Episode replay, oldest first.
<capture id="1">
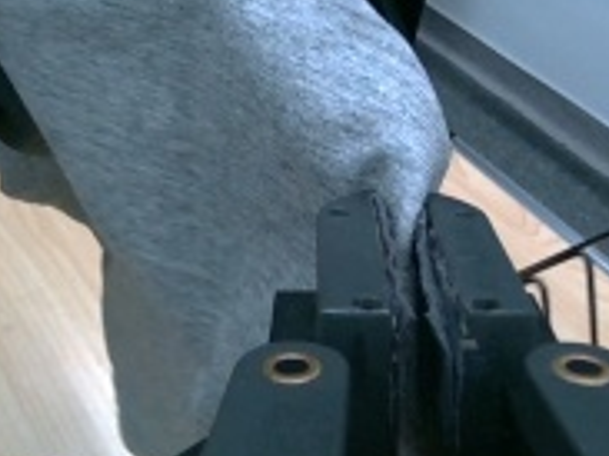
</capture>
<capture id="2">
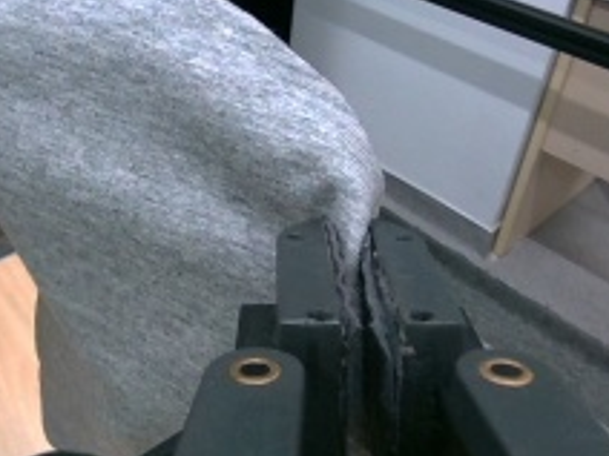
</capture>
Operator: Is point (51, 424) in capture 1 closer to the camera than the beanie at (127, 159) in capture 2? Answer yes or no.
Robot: No.
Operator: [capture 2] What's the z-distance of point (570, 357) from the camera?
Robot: 1345 millimetres.
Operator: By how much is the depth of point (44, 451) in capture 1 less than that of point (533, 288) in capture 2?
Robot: 1071 millimetres.
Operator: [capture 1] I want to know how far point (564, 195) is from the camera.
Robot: 1512 millimetres.
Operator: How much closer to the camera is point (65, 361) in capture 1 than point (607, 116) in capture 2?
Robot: 787 millimetres.
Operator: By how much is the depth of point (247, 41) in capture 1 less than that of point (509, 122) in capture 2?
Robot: 1288 millimetres.
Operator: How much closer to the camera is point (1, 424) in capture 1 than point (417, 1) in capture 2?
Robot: 986 millimetres.
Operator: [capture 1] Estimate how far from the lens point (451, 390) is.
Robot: 75 millimetres.
